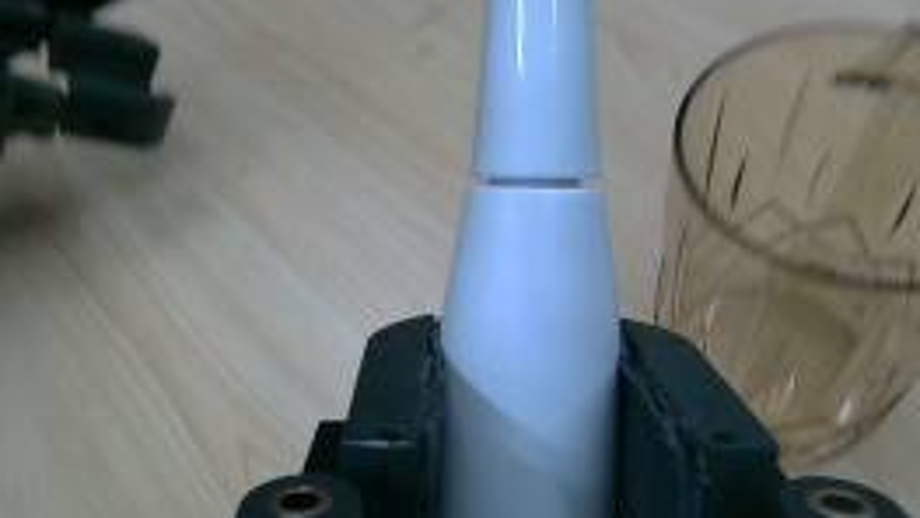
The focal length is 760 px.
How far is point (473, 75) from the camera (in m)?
0.339
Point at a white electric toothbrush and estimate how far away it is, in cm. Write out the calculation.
Pixel: (533, 299)
Edge pixels: (442, 330), (617, 335)
Size in pixels = sqrt((617 - 442)**2 + (335 - 330)**2) = 175 px
Real size ~ 2.2 cm
Depth = focal length * real size / size in pixels = 760 * 2.2 / 175 = 9.6 cm
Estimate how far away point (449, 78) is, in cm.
33.9
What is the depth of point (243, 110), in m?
0.350
